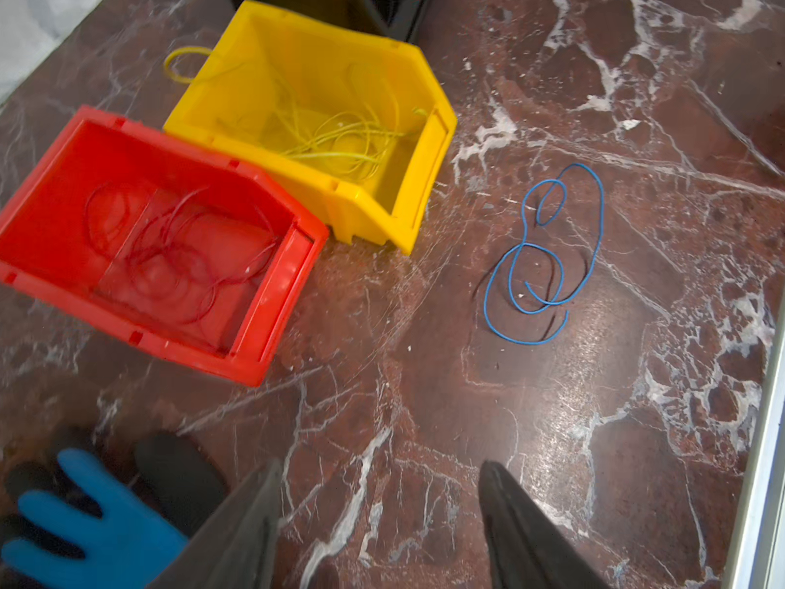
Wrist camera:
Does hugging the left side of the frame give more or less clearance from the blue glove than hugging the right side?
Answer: less
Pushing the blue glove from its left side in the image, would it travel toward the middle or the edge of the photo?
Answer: the middle
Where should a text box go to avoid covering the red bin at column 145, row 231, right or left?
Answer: right
